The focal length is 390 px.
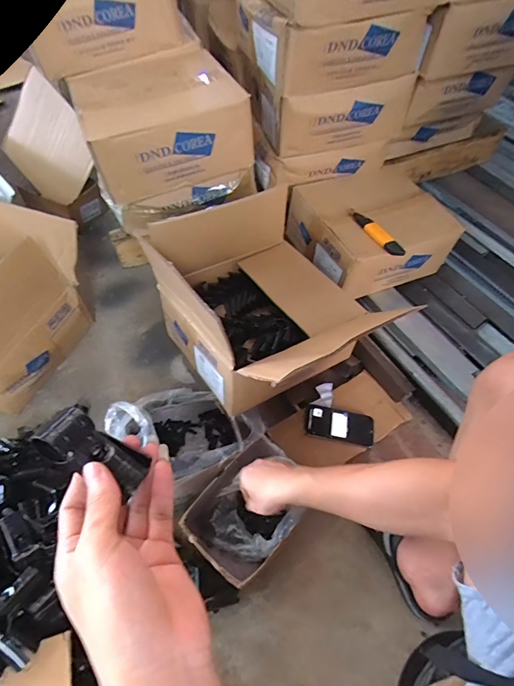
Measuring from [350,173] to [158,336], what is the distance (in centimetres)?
65.4

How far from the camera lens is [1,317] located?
2.401 feet

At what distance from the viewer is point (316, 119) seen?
34.33 inches

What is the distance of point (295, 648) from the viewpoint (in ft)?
1.993

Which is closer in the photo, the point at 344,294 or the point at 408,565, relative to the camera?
the point at 408,565

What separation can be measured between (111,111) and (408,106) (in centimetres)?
74.5

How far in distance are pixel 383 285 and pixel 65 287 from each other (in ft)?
2.406

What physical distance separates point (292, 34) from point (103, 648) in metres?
0.911

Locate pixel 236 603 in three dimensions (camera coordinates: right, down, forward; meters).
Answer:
(-0.034, 0.427, 0.634)

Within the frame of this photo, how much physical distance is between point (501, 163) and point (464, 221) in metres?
0.559

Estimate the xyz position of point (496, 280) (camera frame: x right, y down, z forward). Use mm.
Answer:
(618, -160, 996)

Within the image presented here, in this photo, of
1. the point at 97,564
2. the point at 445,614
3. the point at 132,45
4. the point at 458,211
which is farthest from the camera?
the point at 458,211

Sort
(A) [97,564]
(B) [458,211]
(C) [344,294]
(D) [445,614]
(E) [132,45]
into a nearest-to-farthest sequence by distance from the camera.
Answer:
(A) [97,564] < (D) [445,614] < (C) [344,294] < (E) [132,45] < (B) [458,211]

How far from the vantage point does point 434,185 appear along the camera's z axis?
3.942 ft

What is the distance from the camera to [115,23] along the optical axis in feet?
2.731

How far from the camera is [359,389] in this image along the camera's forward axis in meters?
0.889

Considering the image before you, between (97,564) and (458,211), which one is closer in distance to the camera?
(97,564)

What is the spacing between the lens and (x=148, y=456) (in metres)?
0.299

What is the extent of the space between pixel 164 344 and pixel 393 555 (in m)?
0.644

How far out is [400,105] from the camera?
0.958 meters

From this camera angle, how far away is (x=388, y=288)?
3.080 ft

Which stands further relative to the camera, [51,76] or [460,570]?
[51,76]

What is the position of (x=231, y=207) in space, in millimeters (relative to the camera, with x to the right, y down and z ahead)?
(-51, -274, 781)
